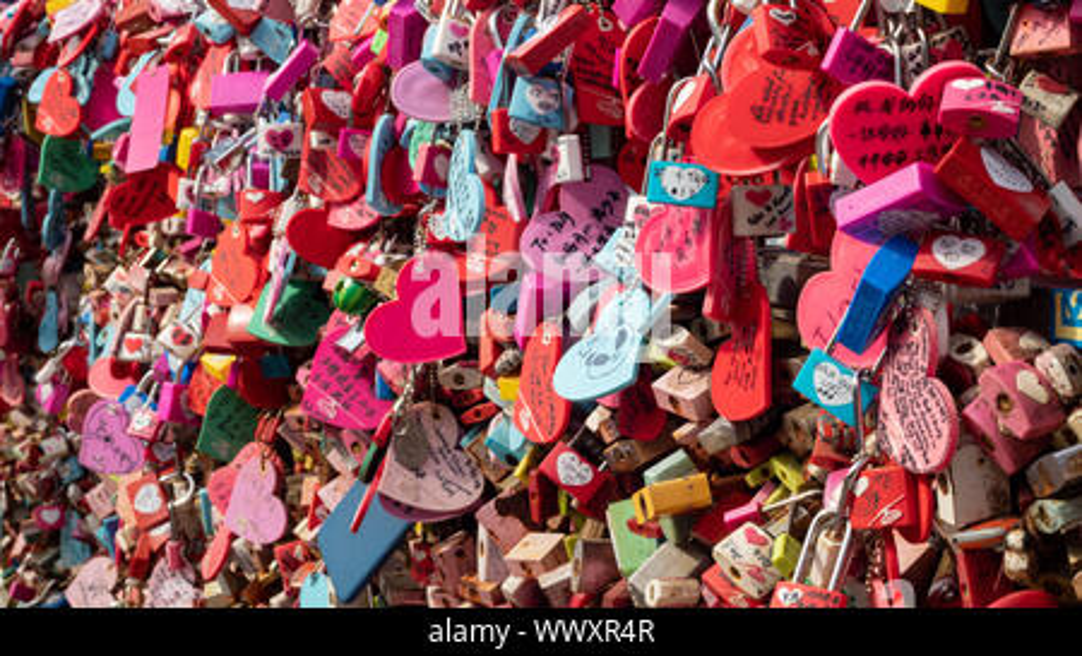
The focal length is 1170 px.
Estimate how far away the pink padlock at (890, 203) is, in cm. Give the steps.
Opposite edges: (840, 231), (944, 185)
Actual span ≈ 6.8 cm
Span in the image = √((944 - 840)² + (231 - 185)²) = 114 px
Depth = focal length · actual span / span in the image = 1170 · 6.8 / 114 = 69.8 cm
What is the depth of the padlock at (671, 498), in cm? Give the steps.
Opposite edges: (633, 507), (711, 487)
Actual span ≈ 6.3 cm
Span in the image = √((711 - 633)² + (507 - 487)²) = 81 px
Depth = focal length · actual span / span in the image = 1170 · 6.3 / 81 = 91.0 cm
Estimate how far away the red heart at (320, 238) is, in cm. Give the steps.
Opposite edges: (291, 216), (341, 256)
Actual span ≈ 7.2 cm
Span in the image = √((341 - 291)² + (256 - 216)²) = 64 px
Depth = focal length · actual span / span in the image = 1170 · 7.2 / 64 = 131.6 cm
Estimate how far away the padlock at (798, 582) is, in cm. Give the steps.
Opposite edges: (822, 510), (822, 608)
Actual span ≈ 6.4 cm
Span in the image = 608 - 510 = 98 px
Depth = focal length · actual span / span in the image = 1170 · 6.4 / 98 = 76.4 cm
